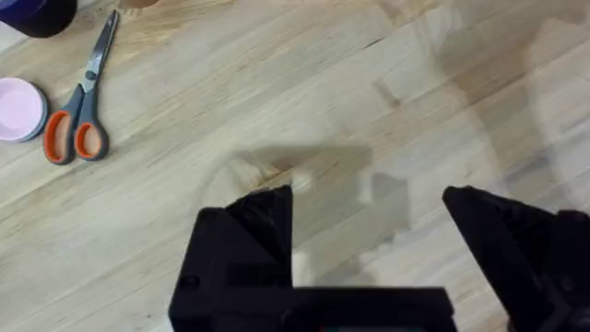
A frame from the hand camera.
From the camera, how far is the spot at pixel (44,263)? 42.9 cm.
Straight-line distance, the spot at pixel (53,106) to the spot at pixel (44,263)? 20.2 cm.
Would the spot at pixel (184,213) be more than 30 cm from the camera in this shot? Yep.
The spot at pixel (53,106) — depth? 43.7 cm.
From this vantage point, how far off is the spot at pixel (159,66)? 44.1 cm.
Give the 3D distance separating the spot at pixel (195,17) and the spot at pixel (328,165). 26.3 cm.
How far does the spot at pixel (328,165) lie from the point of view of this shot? 43.6 cm.
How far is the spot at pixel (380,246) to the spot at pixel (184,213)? 25.5 cm.
